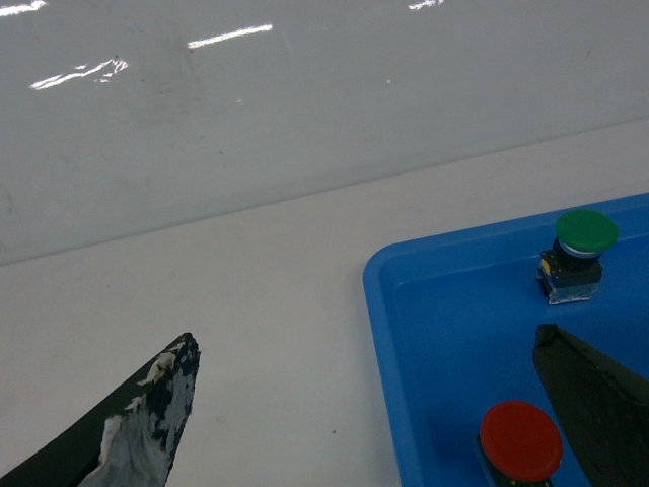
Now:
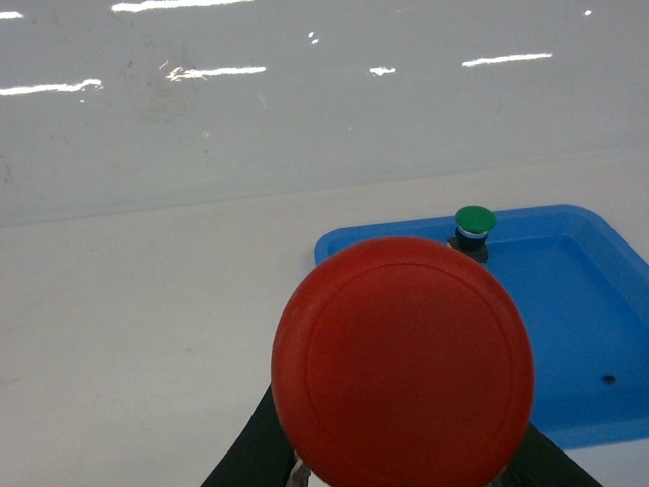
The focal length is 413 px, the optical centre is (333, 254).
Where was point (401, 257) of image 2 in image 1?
moved
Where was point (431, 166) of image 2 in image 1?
[500, 137]
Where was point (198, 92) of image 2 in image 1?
[202, 82]
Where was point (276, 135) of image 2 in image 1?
[302, 122]
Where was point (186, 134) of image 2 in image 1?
[195, 134]
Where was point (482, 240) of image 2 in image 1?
[594, 259]
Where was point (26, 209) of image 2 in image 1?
[39, 238]
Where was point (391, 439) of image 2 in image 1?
moved
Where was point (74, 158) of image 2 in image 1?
[77, 177]
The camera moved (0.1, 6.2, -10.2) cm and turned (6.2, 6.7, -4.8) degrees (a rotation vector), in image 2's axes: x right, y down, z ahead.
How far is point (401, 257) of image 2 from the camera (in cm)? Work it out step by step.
In image 1: it moved, so can't triangulate
Depth by eye ≈ 6.6 cm
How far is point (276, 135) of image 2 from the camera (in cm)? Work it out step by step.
In image 1: (302, 122)
Lens distortion: small
With the camera's turn undone = (302, 122) rotated by (-6.2, -6.7, 4.8) degrees = (264, 164)
Shift in y = 164 - 135 = 29 px
Pixels from centre = 164 - 254 = -90 px
Depth = (focal length × move down - pixels from centre × move ahead) / shift = (413 × 6.2 - (-90) × (-10.2)) / 29 = (2560.6 - 918) / 29 = 1642.6 / 29 = 56.6 cm
